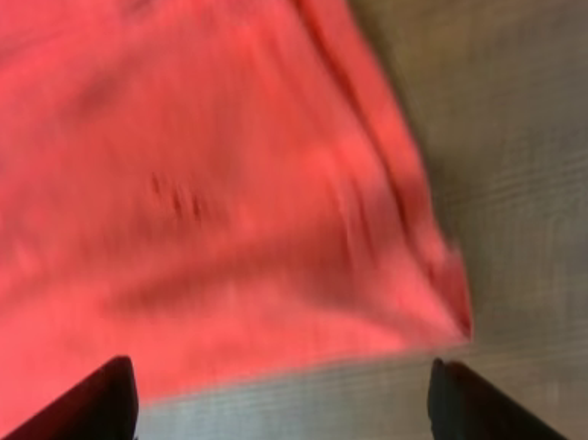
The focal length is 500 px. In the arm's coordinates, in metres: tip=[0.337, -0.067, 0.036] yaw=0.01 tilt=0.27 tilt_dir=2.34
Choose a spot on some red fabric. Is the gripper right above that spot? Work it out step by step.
Red fabric: pixel (118, 174)
Where the gripper would land: (325, 286)
Error right in the picture ≈ -0.063 m
Error up in the picture ≈ 0.030 m
Picture right, in the arm's axes = (cos(yaw), sin(yaw)) = (cos(0.01), sin(0.01)) = (1.000, 0.010)
Picture up, in the arm's axes = (-sin(yaw), cos(yaw)) = (-0.010, 1.000)
Move = error right * picture right + error up * picture up = -0.063 * (1.000, 0.010) + 0.030 * (-0.010, 1.000) = (-0.063, 0.029) m
Target = tip + move = (0.337, -0.067) + (-0.063, 0.029) = (0.274, -0.038) m
Length of the move = sqrt((-0.063)^2 + 0.029^2) = 0.069 m
Lined up (within 0.02 m)? 0.069 >= 0.02, so no
